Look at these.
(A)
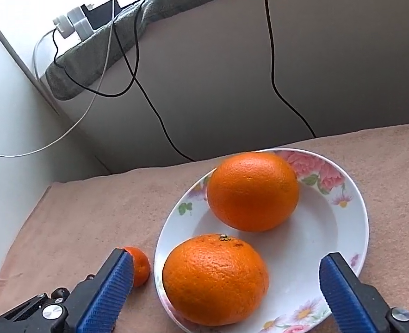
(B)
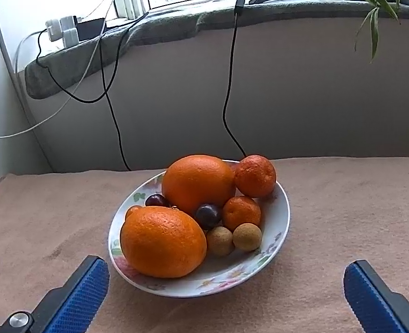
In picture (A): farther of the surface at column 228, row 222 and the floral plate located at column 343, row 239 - The surface at column 228, row 222.
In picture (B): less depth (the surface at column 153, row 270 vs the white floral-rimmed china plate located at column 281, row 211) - The surface at column 153, row 270.
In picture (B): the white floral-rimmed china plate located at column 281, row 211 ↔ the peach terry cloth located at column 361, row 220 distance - 9 centimeters.
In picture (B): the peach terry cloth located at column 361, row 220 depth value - 25 centimeters.
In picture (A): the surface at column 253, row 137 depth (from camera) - 49 centimeters.
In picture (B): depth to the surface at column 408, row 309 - 6 centimeters.
